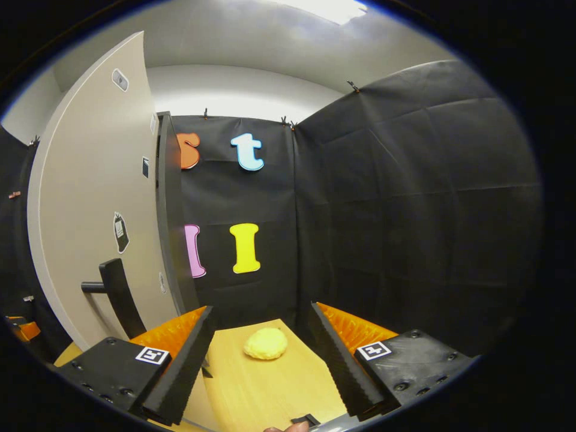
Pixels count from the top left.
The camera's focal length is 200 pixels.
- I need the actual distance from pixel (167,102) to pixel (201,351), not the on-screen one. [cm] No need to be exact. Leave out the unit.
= 136
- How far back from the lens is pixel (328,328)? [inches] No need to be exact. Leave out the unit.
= 4
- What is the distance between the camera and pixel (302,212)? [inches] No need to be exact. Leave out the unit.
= 46
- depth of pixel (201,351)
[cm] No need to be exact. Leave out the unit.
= 8
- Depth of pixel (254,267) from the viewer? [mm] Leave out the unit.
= 1065
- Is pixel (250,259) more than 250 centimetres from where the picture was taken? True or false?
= false
